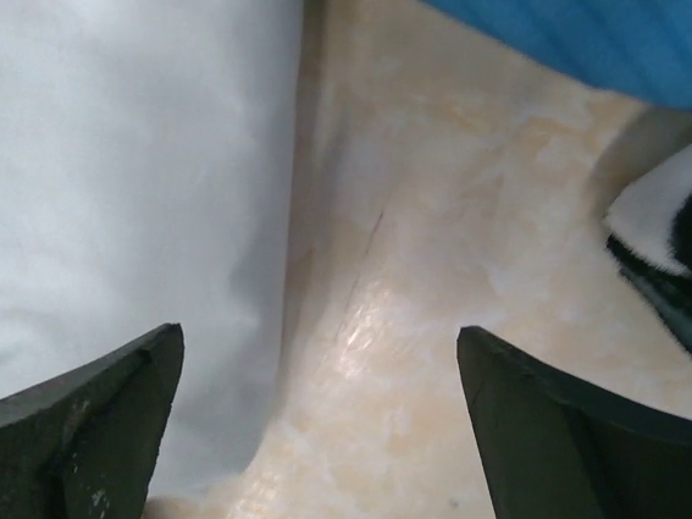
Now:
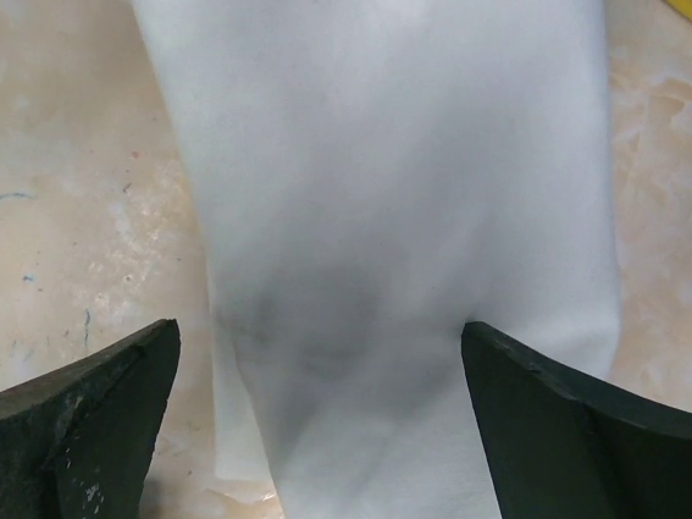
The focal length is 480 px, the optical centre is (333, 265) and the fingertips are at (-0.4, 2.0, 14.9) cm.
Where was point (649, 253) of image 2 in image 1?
[526, 279]
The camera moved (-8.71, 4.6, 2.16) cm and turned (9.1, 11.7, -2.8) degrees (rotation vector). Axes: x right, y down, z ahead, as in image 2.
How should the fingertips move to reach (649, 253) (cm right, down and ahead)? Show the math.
Match in image 1: (526, 279)
Lens distortion: small
Without the rotation = (526, 279) rotated by (-9.1, -11.7, 2.8) degrees = (419, 360)
Disparity in x = 419 - 649 = -230 px
Pixels from centre = 419 - 333 = 86 px
Depth = (focal length · move right - pixels from centre · move ahead) / disparity = (480 · (-8.71) - 86 · 2.16) / (-230) = (-4180.8 - 185.76) / (-230) = -4366.56 / (-230) = 19.0 cm
Right of the camera ≈ 12.7 cm
Down from the camera ≈ -0.5 cm
From the fingertips = (right, down, depth) - fingertips = (12.7, -0.5, 19.0) - (-0.4, 2.0, 14.9) = (13.1, -2.5, 4.1) cm
Is that point where the fingertips would close? no
